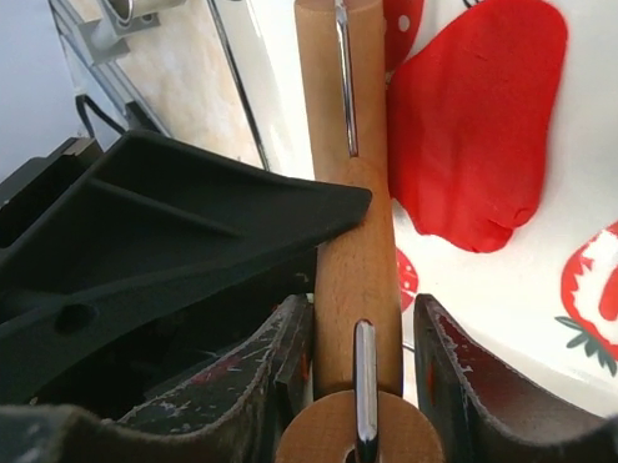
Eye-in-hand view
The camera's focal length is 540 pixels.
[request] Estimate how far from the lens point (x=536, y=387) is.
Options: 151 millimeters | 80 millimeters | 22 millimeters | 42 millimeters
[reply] 80 millimeters
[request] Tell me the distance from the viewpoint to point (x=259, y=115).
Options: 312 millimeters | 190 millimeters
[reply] 312 millimeters
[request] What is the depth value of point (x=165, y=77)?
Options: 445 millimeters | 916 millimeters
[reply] 445 millimeters
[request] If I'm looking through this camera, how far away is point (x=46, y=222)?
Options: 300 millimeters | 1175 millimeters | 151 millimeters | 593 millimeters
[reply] 151 millimeters
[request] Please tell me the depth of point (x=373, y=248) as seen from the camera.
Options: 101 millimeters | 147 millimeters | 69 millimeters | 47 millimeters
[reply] 147 millimeters
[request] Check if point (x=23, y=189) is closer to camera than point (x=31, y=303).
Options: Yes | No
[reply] No
